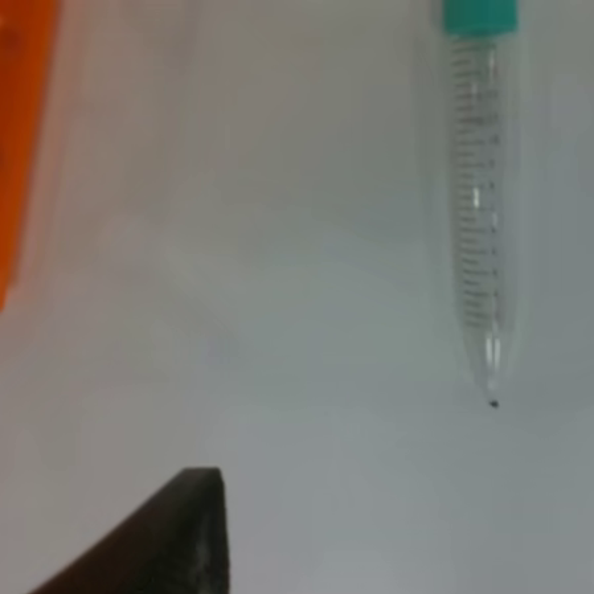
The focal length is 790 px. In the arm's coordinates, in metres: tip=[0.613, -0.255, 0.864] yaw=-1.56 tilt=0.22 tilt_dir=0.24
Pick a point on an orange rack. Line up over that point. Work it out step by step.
Orange rack: pixel (17, 25)
Where the gripper would land: (440, 337)
Offset right in the picture ≈ -0.119 m
Offset up in the picture ≈ 0.094 m
Picture right, in the arm's axes = (cos(yaw), sin(yaw)) = (cos(-1.56), sin(-1.56)) = (0.011, -1.000)
Picture up, in the arm's axes = (-sin(yaw), cos(yaw)) = (1.000, 0.011)
Move = offset right · picture right + offset up · picture up = -0.119 · (0.011, -1.000) + 0.094 · (1.000, 0.011) = (0.093, 0.120) m
Goal = tip + move = (0.613, -0.255) + (0.093, 0.120) = (0.706, -0.135) m
Distance to move = √(0.093² + 0.120²) = 0.152 m
Lined up before moving (within 0.02 m)? 0.152 ≥ 0.02, so no
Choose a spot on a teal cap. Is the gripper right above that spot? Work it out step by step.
Teal cap: pixel (470, 19)
Where the gripper would land: (440, 337)
Offset right in the picture ≈ 0.009 m
Offset up in the picture ≈ 0.098 m
Picture right, in the arm's axes = (cos(yaw), sin(yaw)) = (cos(-1.56), sin(-1.56)) = (0.011, -1.000)
Picture up, in the arm's axes = (-sin(yaw), cos(yaw)) = (1.000, 0.011)
Move = offset right · picture right + offset up · picture up = 0.009 · (0.011, -1.000) + 0.098 · (1.000, 0.011) = (0.098, -0.008) m
Goal = tip + move = (0.613, -0.255) + (0.098, -0.008) = (0.711, -0.263) m
Distance to move = √(0.098² + (-0.008)²) = 0.098 m
Lined up (within 0.02 m)? 0.098 ≥ 0.02, so no
